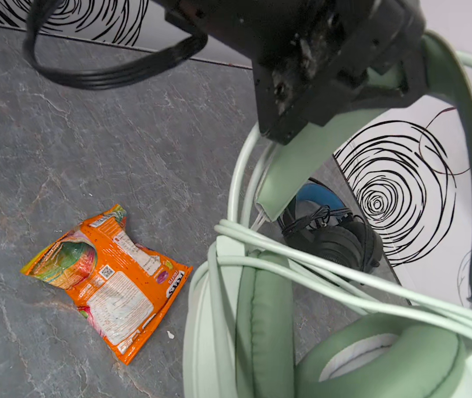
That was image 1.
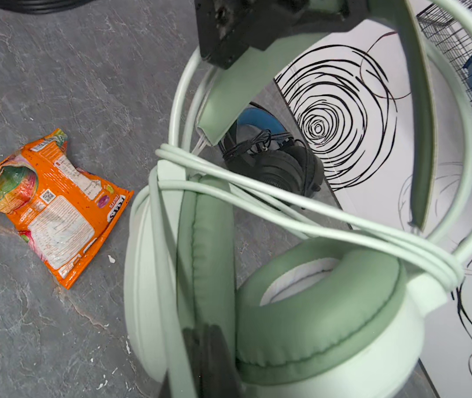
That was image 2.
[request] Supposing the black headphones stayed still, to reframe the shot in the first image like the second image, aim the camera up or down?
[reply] down
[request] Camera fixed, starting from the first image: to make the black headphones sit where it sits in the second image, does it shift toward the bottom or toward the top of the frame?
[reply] toward the top
